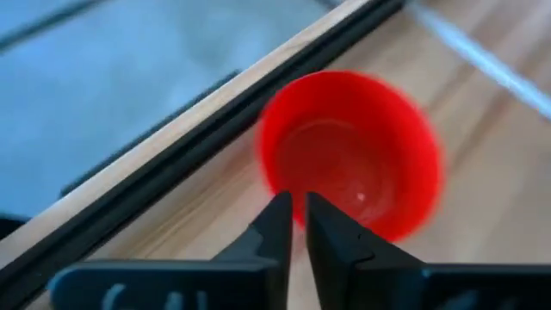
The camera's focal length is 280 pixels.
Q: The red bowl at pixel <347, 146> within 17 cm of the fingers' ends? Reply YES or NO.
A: YES.
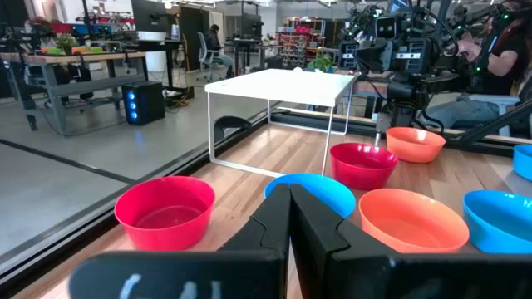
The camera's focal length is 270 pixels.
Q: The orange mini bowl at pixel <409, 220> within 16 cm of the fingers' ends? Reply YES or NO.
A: NO.
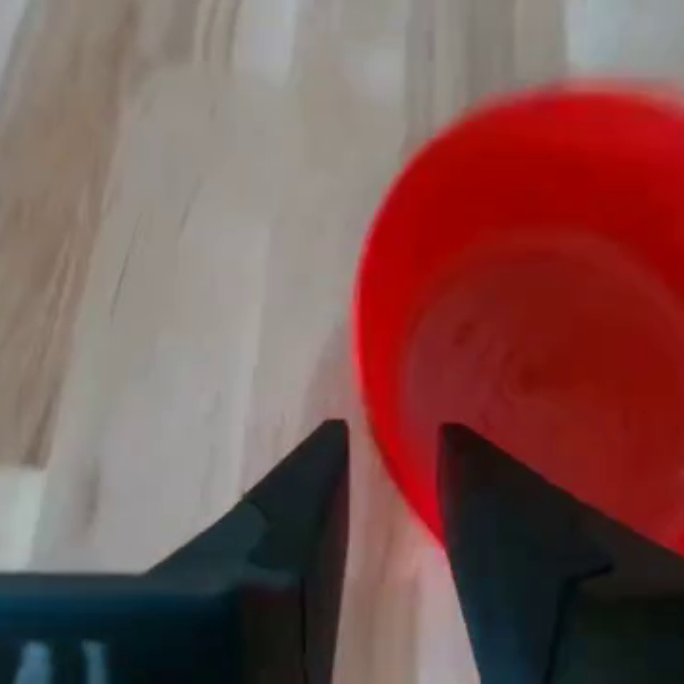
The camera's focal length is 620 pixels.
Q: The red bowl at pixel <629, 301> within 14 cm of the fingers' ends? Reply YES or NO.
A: YES.
